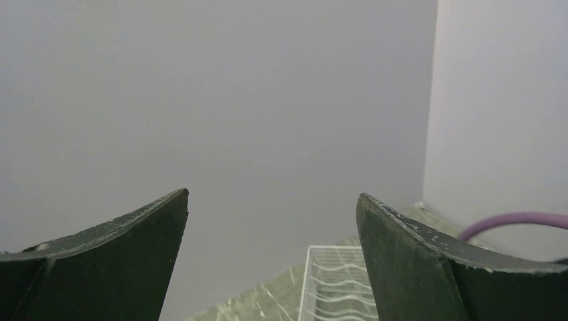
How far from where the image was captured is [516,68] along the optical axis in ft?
2.024

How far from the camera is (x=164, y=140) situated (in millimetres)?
555

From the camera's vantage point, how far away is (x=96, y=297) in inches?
3.03

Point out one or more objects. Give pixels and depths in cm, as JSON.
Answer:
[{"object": "rack", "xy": [335, 294], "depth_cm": 71.0}]

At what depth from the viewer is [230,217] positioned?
2.223ft

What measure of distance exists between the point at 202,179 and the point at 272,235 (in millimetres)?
252

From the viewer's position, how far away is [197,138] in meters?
0.581

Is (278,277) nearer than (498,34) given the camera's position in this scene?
No

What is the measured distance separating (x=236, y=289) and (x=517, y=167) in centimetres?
75.5

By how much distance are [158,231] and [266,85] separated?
0.525m

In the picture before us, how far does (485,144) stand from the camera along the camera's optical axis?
728mm

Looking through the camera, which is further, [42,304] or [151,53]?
[151,53]

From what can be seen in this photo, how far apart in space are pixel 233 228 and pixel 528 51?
0.743m

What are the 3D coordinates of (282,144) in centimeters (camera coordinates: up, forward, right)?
(4.2, 67.1, 0.0)

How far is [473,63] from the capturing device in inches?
27.38

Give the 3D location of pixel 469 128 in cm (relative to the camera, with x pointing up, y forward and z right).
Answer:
(9.1, 75.5, 49.0)

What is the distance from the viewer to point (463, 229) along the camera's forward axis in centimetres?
84.4

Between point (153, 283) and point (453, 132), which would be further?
point (453, 132)
